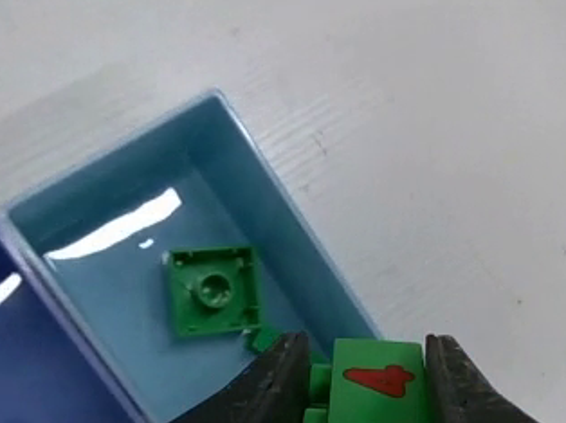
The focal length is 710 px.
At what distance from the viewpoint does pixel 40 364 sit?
10.48 inches

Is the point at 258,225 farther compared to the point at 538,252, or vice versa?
the point at 538,252

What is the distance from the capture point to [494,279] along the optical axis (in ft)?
1.054

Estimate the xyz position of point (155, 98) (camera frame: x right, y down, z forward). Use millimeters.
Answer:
(-50, -45, 298)

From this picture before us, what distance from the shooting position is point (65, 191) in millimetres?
229

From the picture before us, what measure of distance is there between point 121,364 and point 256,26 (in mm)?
151

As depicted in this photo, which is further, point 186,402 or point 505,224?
point 505,224

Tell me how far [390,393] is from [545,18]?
288mm

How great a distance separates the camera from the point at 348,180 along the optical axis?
1.024 feet

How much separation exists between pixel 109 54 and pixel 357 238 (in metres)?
0.124

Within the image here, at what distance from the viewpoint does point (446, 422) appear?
9.2cm

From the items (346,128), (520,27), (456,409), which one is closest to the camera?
(456,409)

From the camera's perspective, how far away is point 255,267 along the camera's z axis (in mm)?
268

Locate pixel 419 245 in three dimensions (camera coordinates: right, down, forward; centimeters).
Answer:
(6.2, 1.5, 31.5)

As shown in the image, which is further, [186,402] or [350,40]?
[350,40]

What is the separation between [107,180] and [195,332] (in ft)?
0.199

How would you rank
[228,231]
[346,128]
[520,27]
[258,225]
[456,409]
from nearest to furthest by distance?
[456,409] < [258,225] < [228,231] < [346,128] < [520,27]

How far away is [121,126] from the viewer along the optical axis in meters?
0.293

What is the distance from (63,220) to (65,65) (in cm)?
6.7

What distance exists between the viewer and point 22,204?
21.2 cm

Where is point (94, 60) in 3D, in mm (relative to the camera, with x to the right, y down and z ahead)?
(-72, -58, 295)

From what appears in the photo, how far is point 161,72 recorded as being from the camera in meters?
0.300

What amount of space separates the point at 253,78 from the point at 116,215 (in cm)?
8.2
